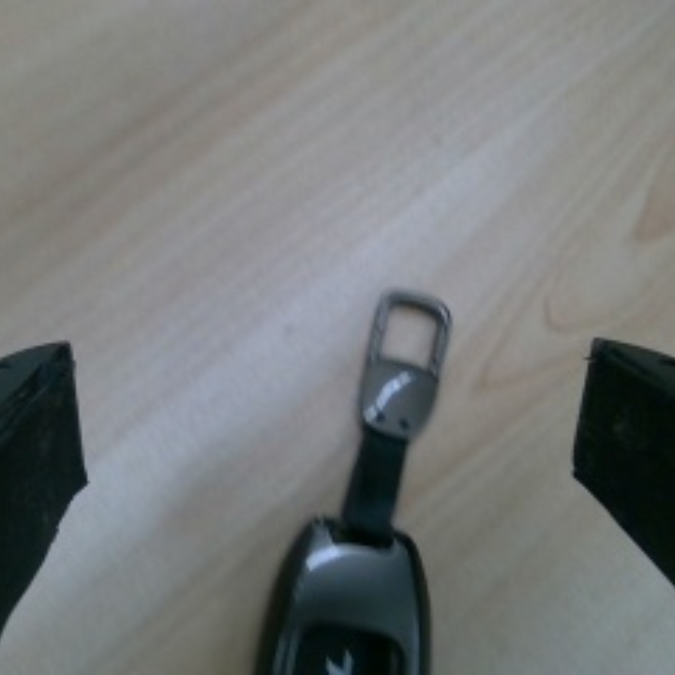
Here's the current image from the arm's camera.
Ranking the objects by how close they appear to the image's bottom edge, closest first, does the dark metal carabiner clip rank above the fob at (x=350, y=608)?
No.
If a horizontal line sweeps up the photo from its bottom edge, which would it touch first, the fob or the dark metal carabiner clip?
The fob.
